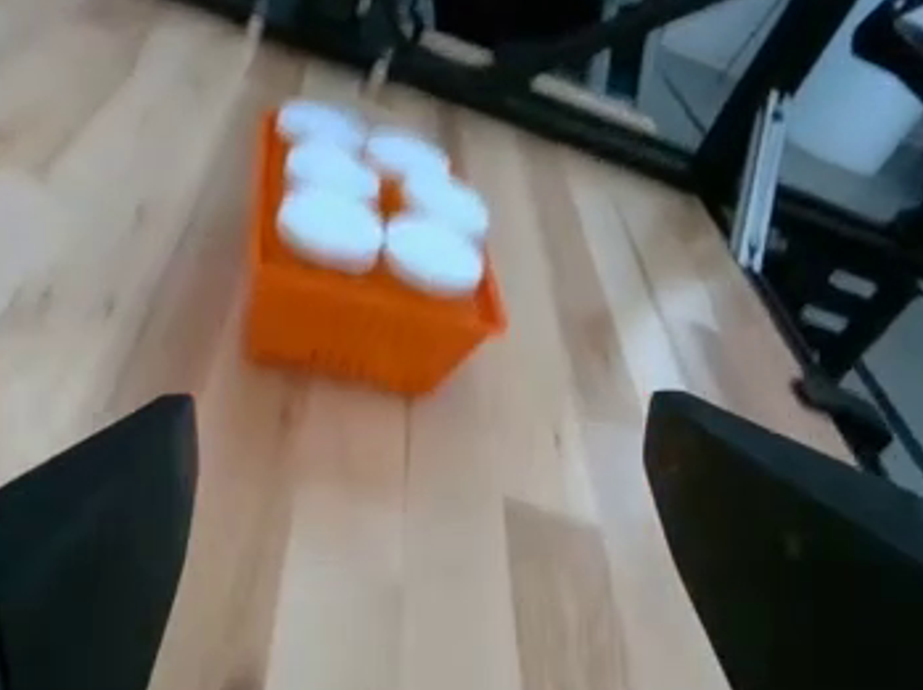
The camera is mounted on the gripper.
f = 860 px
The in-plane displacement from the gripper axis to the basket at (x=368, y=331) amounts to 0.004m left and 0.085m down.
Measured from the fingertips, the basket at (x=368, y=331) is 0.248m away.
